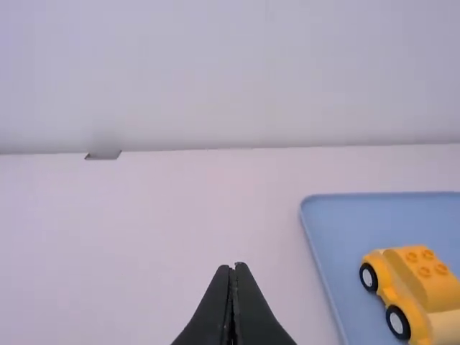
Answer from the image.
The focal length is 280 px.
The gripper-frame move from the fingertips to the yellow car is 15cm right, 11cm down and 10cm forward.
The off-center distance of the tray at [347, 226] from the gripper centerline is 16cm right.
From the lens, the tray is about 38cm away.
